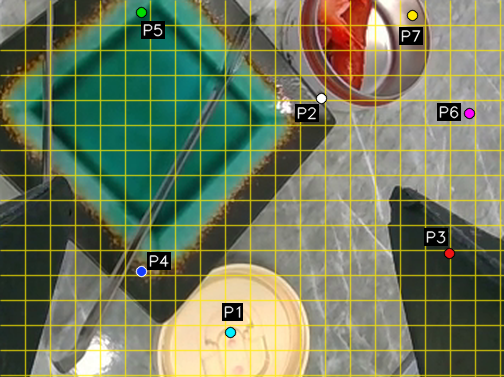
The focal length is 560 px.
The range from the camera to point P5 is 39 centimeters.
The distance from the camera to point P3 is 11 centimeters.
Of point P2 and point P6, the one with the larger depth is point P6.
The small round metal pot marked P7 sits 45 centimeters from the camera.
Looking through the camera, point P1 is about 42 centimeters away.
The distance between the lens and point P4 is 38 centimeters.
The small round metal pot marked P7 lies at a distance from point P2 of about 11 centimeters.
